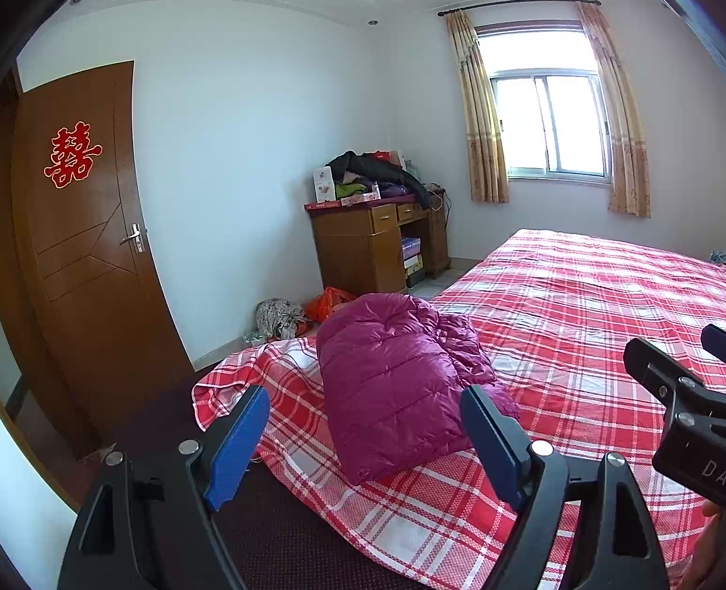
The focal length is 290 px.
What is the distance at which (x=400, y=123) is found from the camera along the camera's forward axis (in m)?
2.547

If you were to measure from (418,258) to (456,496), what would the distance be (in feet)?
7.476

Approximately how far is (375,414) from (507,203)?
8.133ft

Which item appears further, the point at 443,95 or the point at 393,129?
the point at 393,129

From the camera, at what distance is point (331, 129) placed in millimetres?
2129

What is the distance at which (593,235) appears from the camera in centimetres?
178.7

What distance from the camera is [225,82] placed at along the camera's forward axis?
1410mm

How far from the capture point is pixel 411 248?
2.281 m

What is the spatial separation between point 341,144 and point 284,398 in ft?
7.603

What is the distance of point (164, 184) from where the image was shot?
1.296 metres

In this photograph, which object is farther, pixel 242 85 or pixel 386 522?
pixel 242 85

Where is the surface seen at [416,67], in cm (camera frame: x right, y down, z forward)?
(52.6, -228.7, 218.9)

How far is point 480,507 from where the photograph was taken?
0.733 feet

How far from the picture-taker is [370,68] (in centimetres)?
230.6

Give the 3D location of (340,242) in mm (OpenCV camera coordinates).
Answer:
(-158, -371, 2039)

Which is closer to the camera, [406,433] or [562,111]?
[406,433]

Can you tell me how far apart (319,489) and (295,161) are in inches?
83.73

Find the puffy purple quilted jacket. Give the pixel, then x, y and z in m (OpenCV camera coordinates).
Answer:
(393, 386), at (0.036, 0.107, 0.327)
